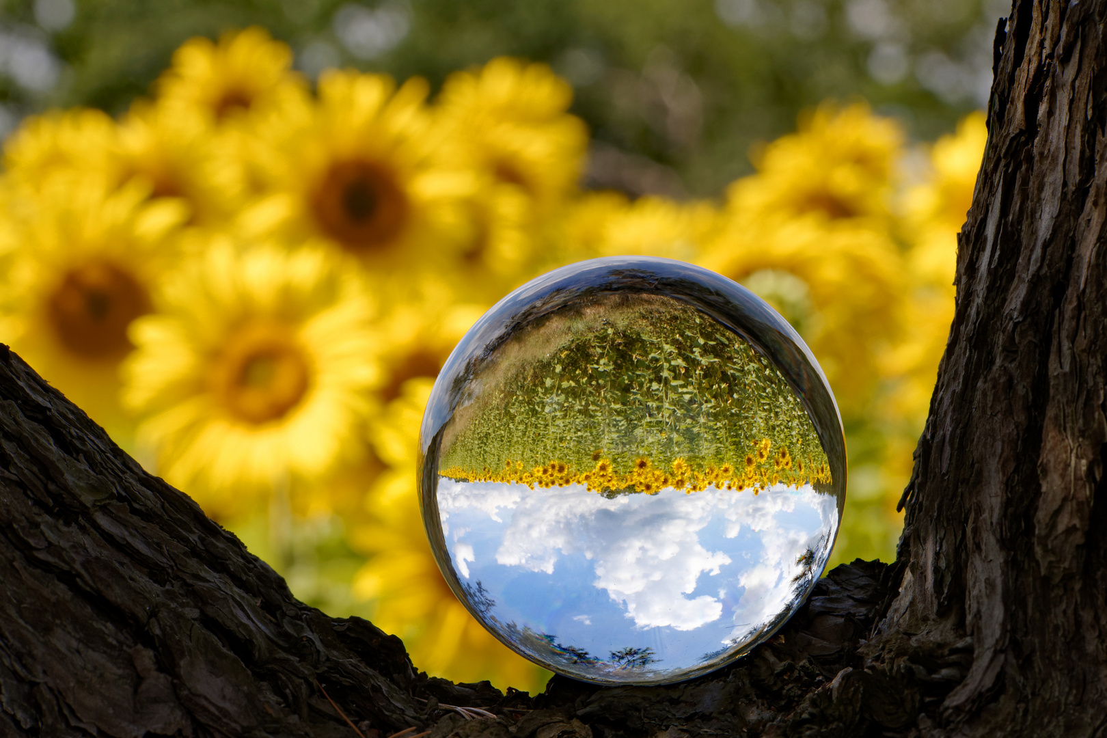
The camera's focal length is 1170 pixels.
[request] Please report the distance between the lens and the crystal ball. (in millimeters) Use a full sentence.
[reply] The range from the camera to the crystal ball is 218 millimeters.
[request] Tell me the distance from the viewpoint to point x=1035, y=1. (in millimeters) Use a full sentence.
[reply] The estimated depth of point x=1035, y=1 from the camera is 203 millimeters.
[request] Depth estimate for point x=1023, y=515, please. (in millimeters) Use a full sentence.
[reply] Seen from the camera, point x=1023, y=515 lies at a depth of 198 millimeters.
